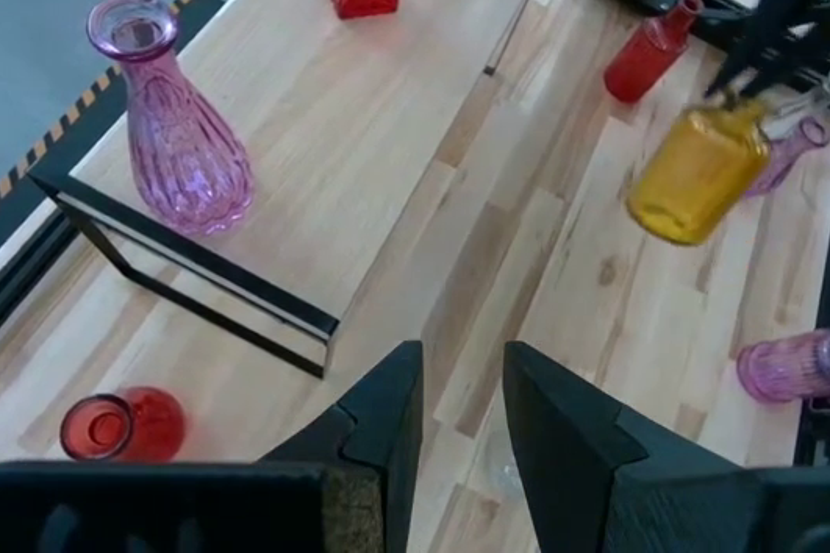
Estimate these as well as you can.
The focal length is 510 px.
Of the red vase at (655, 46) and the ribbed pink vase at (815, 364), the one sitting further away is the red vase.
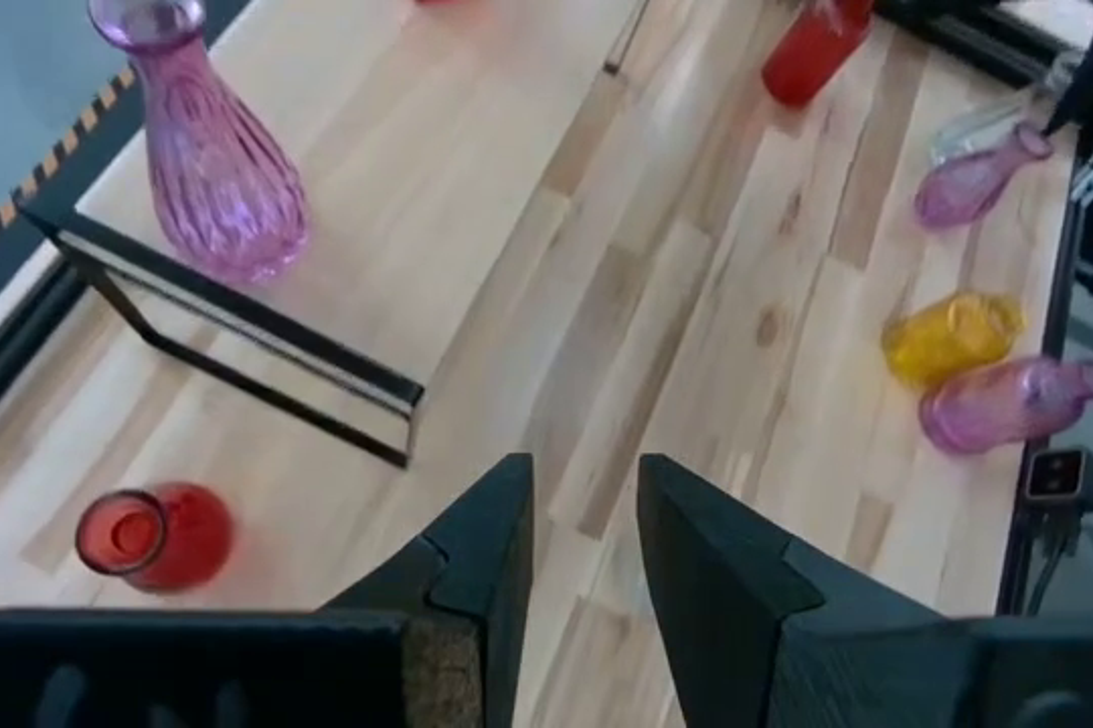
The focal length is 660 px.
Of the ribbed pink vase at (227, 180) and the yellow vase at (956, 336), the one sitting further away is the yellow vase.
